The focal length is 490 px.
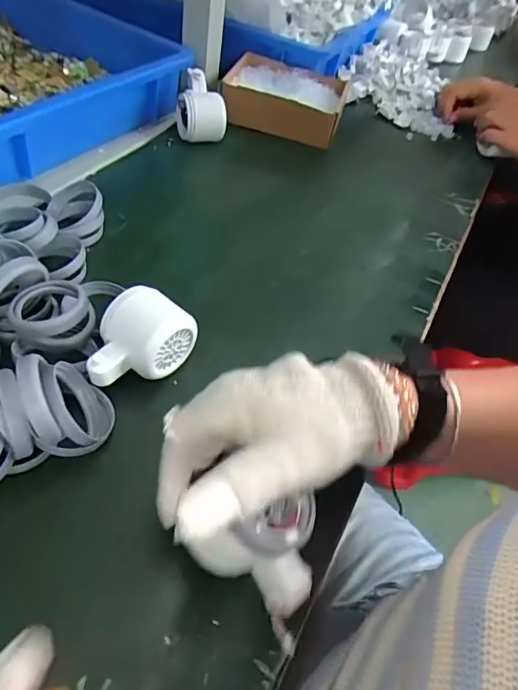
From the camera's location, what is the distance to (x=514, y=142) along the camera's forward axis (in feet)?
2.358

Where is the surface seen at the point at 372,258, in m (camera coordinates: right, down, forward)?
(0.125, -0.095, 0.544)

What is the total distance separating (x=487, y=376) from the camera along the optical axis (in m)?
0.329

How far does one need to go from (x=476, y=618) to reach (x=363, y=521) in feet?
1.053

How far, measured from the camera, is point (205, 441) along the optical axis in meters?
0.266

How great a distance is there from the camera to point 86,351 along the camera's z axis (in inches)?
15.67

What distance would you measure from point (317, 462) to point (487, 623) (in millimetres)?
96

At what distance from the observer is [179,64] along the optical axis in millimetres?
644

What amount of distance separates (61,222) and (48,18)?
0.467m

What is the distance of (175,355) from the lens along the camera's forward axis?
383 mm

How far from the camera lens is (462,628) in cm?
19.1

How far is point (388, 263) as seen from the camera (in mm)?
540

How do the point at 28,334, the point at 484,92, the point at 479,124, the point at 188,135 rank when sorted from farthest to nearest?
the point at 484,92 > the point at 479,124 > the point at 188,135 > the point at 28,334

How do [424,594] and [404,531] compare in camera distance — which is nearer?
[424,594]

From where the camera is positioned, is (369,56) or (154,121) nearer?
(154,121)

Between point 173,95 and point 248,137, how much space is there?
4.60 inches

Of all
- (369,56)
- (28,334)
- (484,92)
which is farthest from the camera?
(369,56)

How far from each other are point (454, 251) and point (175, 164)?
36.6 cm

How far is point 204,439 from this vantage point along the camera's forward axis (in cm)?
26.5

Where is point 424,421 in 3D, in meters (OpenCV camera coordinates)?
(0.098, 0.045, 0.292)

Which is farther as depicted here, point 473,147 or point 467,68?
point 467,68

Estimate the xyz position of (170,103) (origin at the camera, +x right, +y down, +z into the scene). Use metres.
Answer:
(-0.124, -0.337, 0.690)

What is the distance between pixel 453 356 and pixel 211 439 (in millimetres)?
798
